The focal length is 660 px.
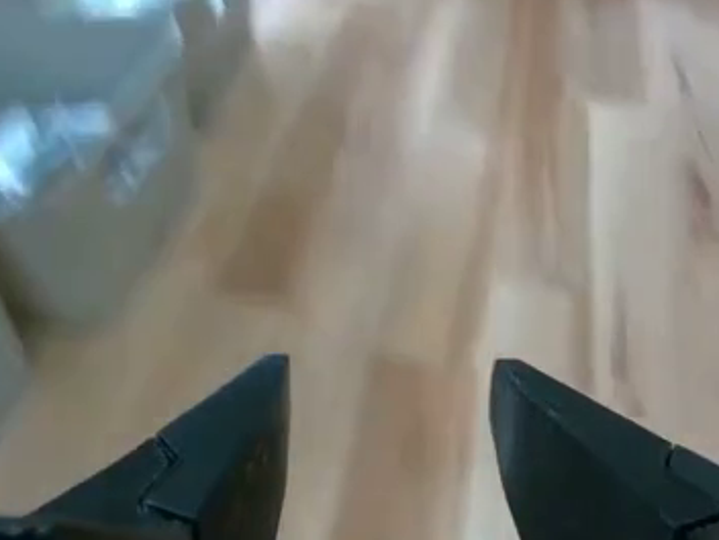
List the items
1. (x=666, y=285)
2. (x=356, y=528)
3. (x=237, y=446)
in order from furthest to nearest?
(x=666, y=285), (x=356, y=528), (x=237, y=446)

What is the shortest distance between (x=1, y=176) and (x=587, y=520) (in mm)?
326

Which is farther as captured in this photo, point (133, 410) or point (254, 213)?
point (254, 213)

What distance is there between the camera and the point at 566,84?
0.404m

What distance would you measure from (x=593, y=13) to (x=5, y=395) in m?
0.429

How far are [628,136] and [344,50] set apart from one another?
19.0cm

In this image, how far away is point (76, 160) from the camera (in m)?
0.241

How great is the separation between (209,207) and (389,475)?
0.174m

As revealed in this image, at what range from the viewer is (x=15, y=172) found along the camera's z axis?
1.045 ft

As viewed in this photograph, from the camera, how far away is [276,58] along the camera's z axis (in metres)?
0.443

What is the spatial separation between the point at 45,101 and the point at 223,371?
0.653ft

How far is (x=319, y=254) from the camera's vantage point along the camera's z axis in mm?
317

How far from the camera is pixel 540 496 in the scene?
88 mm

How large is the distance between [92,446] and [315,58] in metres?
0.292

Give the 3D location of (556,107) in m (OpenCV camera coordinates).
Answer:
(0.114, -0.094, 0.389)

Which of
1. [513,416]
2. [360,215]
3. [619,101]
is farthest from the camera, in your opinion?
[619,101]

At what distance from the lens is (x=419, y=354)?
0.274 m

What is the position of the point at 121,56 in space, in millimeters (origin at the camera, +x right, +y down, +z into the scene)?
(-119, -107, 328)

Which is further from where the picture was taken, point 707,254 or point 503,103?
point 503,103

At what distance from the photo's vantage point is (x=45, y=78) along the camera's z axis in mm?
350

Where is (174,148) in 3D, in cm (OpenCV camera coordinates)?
(-8.9, -5.8, 31.5)

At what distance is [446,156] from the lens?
36.2 cm

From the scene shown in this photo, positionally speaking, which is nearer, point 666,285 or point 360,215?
point 666,285
